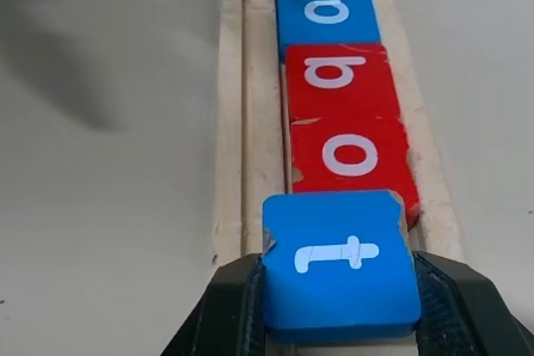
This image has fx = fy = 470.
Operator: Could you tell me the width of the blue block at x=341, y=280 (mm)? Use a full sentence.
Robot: In reality, the blue block at x=341, y=280 is 29 mm wide.
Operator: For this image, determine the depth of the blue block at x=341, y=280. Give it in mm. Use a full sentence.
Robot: The range from the camera to the blue block at x=341, y=280 is 90 mm.
